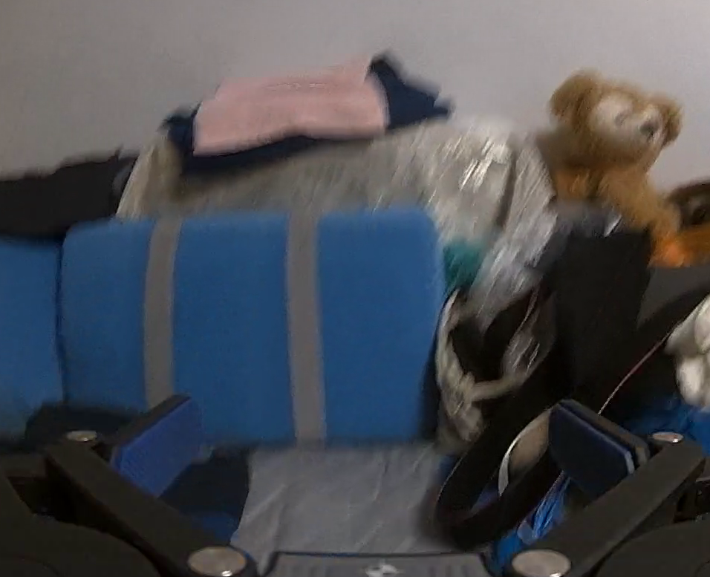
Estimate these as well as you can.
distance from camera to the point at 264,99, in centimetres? 84.4
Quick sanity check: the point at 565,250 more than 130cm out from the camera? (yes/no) No
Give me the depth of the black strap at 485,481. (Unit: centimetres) 63.9
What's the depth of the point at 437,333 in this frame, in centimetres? 77.4
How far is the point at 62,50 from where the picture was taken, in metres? 0.957
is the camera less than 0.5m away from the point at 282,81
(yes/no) No
